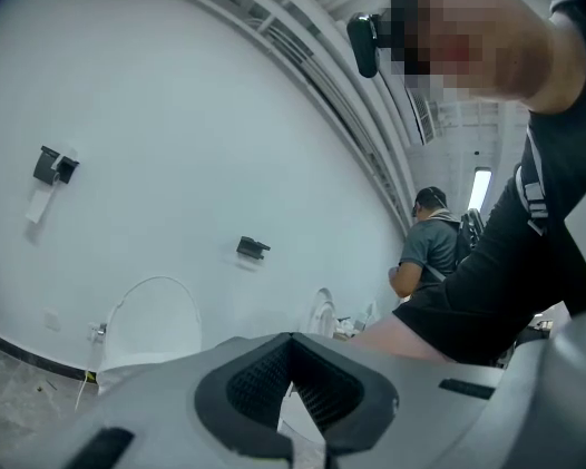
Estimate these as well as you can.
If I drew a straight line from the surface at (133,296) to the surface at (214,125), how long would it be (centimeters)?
It's about 95.4 cm.
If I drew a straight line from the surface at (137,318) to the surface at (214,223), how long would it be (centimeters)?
It's about 59.7 cm.
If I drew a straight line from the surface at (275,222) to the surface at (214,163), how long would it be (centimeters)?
It's about 53.9 cm.
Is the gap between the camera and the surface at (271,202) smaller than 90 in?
Yes
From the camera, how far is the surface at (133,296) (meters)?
The depth is 0.414 m.
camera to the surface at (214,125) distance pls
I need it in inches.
It's roughly 33.2 in from the lens.
